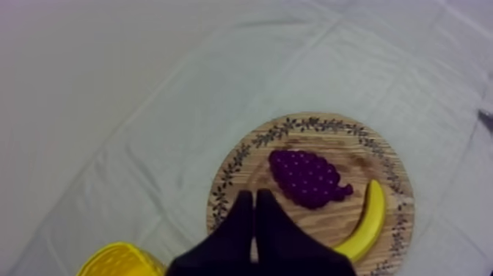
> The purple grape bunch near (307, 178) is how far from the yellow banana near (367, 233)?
Roughly 12 cm
